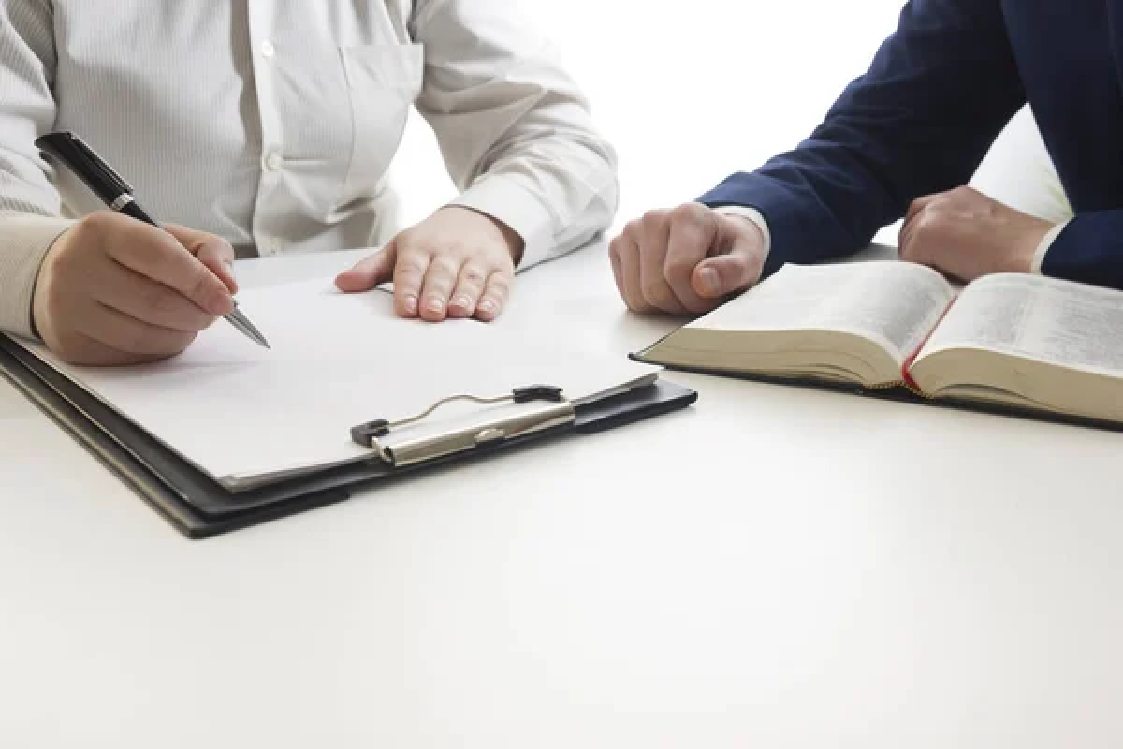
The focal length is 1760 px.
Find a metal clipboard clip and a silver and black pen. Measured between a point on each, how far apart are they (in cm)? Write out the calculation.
Metal clipboard clip: pixel (465, 433), depth ≈ 72.3 cm
Silver and black pen: pixel (118, 197), depth ≈ 85.6 cm
Difference in the image plane ≈ 20.8 cm
Depth difference = 85.6 - 72.3 = 13.3 cm
Straight-line distance = sqrt(difference in the image plane^2 + depth difference^2) = sqrt(20.8^2 + 13.3^2) = 24.7 cm
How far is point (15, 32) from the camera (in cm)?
104.3
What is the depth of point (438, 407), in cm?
74.9
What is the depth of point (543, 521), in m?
0.684
